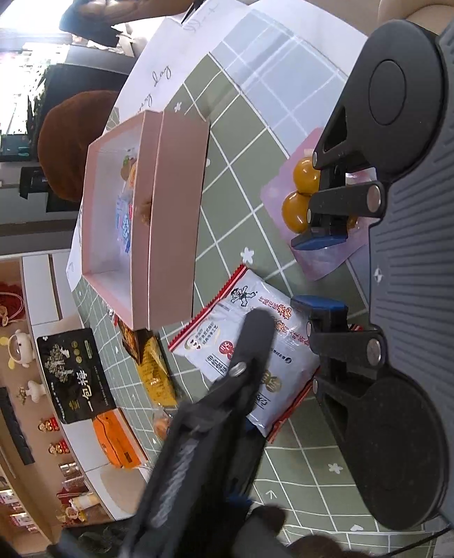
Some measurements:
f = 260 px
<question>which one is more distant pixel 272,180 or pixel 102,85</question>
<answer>Pixel 102,85.</answer>
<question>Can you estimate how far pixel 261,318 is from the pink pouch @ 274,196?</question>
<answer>Roughly 9.8 centimeters.</answer>
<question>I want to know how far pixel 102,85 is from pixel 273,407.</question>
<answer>Roughly 214.0 centimeters.</answer>
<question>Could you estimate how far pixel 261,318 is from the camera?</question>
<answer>Roughly 13.1 centimeters.</answer>
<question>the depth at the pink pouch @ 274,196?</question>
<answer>Roughly 18.5 centimeters.</answer>
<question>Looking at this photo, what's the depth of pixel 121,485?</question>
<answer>Roughly 91.2 centimeters.</answer>
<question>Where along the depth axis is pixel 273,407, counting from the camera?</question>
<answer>Roughly 12.3 centimeters.</answer>
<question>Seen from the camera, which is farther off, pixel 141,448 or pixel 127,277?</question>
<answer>Pixel 141,448.</answer>
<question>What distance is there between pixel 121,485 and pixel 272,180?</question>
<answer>Roughly 148.8 centimeters.</answer>
